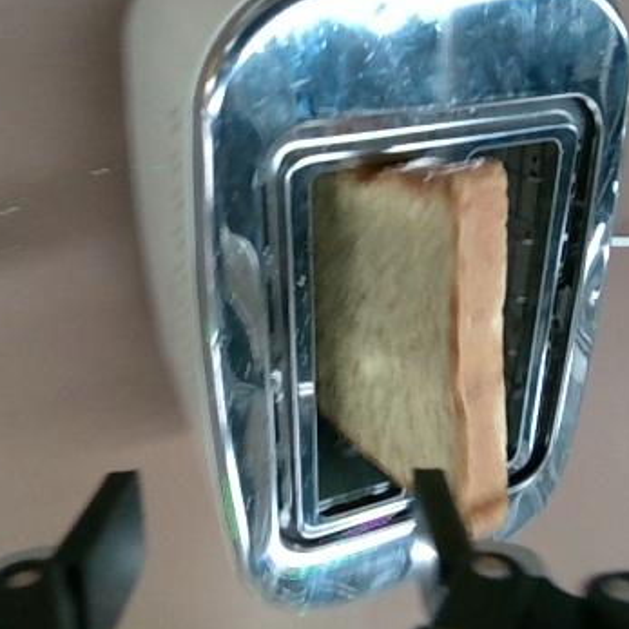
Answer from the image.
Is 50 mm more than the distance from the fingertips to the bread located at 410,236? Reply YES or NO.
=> NO
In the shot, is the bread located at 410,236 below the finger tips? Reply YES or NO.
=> NO
